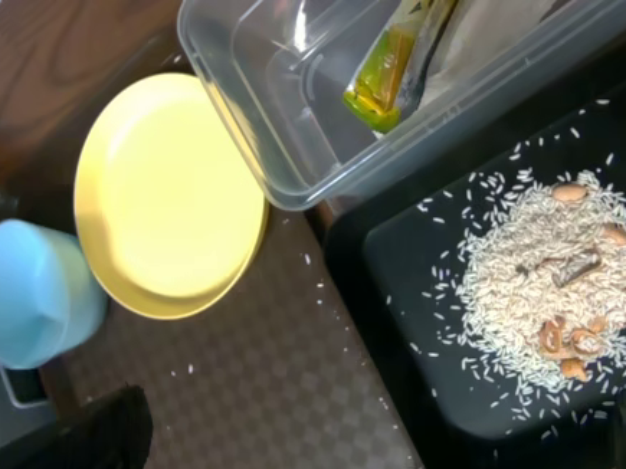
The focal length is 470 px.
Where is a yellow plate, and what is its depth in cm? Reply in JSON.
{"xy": [169, 196], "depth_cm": 37.2}
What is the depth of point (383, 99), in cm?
26.5
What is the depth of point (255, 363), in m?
0.349
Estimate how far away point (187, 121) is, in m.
0.362
